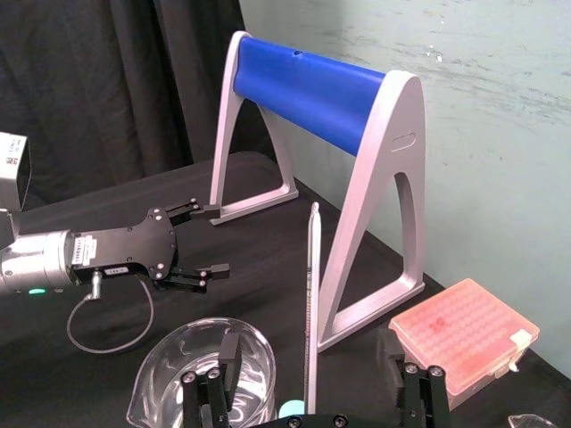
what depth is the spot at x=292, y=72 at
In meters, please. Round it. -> I'd estimate 0.36 m.
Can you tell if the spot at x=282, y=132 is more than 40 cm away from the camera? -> yep
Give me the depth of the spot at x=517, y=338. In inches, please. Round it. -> The camera is 13 in from the spot at x=517, y=338.
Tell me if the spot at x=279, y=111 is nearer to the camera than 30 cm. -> nope
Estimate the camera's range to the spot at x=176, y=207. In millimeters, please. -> 388 mm.
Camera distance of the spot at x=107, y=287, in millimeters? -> Approximately 461 mm.
